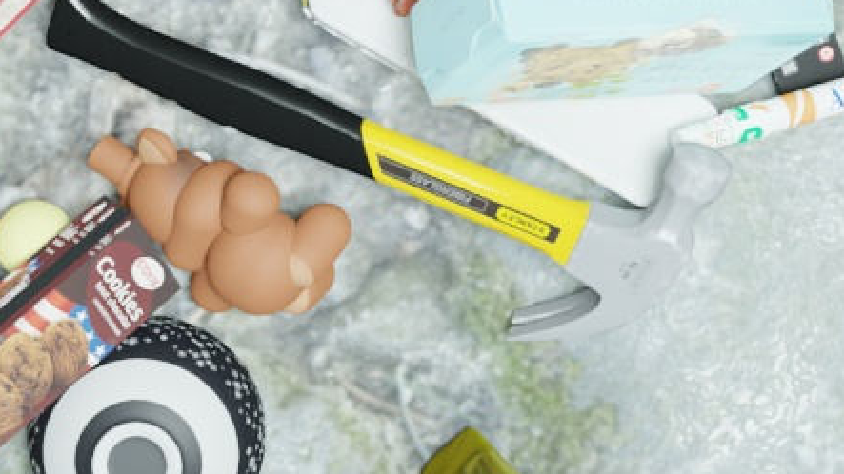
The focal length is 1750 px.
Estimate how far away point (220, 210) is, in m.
0.81
